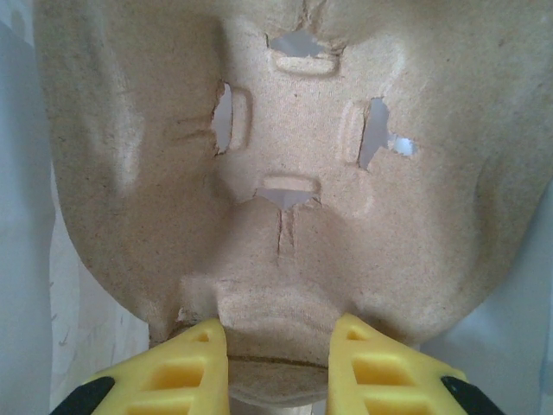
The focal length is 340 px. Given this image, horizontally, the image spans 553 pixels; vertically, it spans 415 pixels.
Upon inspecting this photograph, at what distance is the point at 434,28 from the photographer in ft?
0.236

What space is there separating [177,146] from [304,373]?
0.066 meters

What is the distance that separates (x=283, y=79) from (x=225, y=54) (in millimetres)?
17

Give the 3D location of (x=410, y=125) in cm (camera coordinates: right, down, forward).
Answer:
(3.4, -2.1, 8.5)

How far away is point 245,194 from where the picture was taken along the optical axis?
4.19 inches

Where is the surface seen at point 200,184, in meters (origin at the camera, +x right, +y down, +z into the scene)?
(-0.022, -0.008, 0.098)

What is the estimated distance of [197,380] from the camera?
7.1 cm

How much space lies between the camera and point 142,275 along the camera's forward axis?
8.1cm

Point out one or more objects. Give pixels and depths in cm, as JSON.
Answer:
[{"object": "moulded pulp cup carrier", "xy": [294, 173], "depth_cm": 10.3}]

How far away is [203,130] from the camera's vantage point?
0.091 metres

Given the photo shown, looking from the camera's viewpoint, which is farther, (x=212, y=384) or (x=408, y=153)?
(x=408, y=153)

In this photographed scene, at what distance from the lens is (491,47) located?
68mm

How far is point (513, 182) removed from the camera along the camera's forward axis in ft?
0.246

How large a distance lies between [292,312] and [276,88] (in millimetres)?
60

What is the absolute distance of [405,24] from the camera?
2.92 inches

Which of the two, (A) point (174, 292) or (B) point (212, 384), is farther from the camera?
(A) point (174, 292)

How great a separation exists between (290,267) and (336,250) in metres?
0.016
